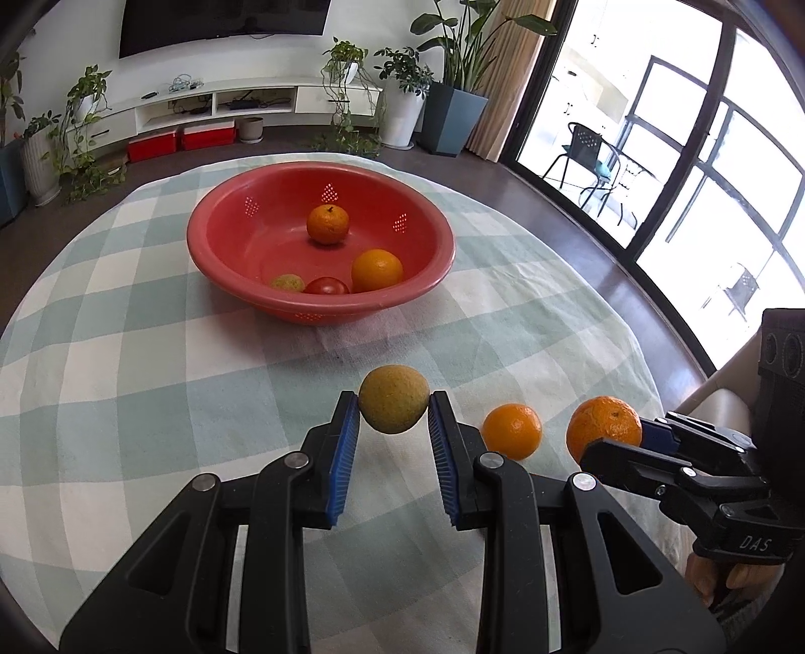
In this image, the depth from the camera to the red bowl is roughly 0.239 metres.
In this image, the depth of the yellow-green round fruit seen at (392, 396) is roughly 0.111 metres.
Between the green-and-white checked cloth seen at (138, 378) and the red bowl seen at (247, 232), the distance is 0.150 metres.
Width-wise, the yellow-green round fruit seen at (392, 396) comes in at 0.027 metres.
